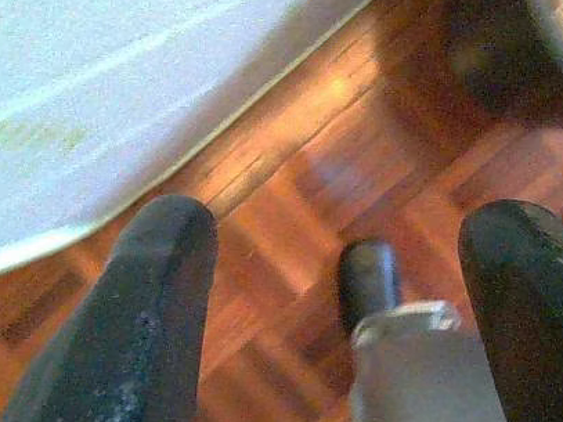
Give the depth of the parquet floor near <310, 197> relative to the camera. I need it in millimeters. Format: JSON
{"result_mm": 625}

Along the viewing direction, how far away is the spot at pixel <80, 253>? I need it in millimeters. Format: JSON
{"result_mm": 616}

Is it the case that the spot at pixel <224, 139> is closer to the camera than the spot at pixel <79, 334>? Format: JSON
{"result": false}

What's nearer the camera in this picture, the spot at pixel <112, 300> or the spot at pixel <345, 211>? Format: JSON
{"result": "spot at pixel <112, 300>"}

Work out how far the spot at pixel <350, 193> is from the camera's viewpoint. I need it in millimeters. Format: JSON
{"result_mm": 625}

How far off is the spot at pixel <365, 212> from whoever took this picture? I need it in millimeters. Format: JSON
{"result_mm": 630}

